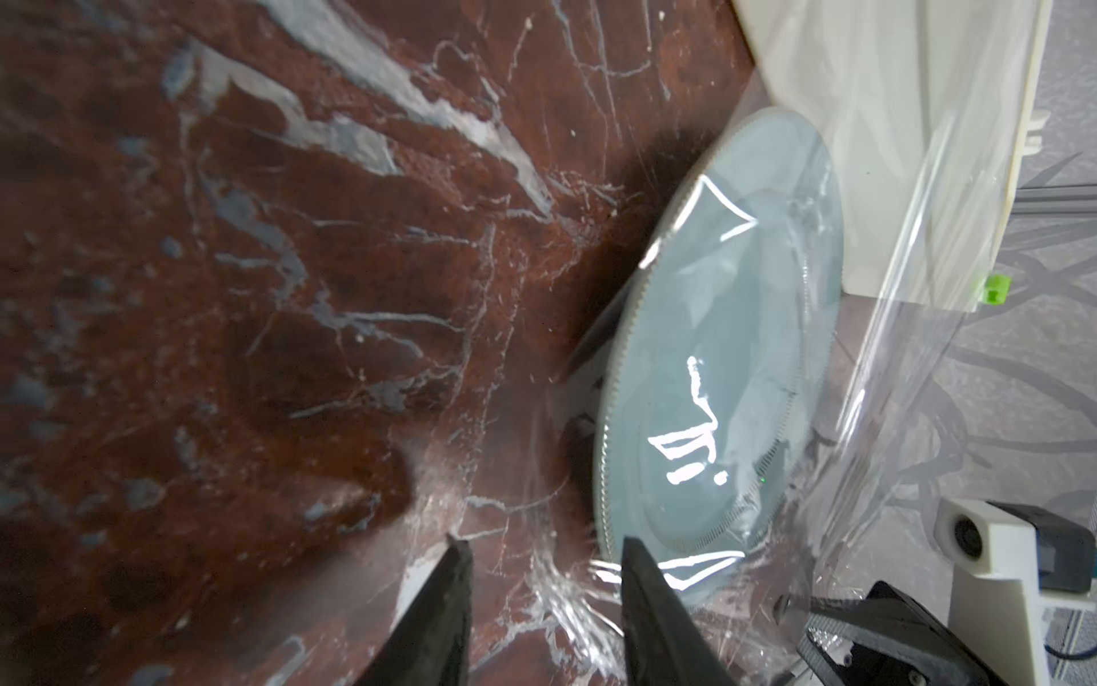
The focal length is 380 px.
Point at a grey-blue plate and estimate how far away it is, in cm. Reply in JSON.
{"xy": [725, 332], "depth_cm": 17.5}
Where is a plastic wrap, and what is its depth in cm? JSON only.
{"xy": [744, 382], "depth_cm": 19.8}
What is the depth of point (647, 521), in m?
0.159
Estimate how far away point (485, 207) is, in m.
0.102
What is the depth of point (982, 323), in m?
0.630
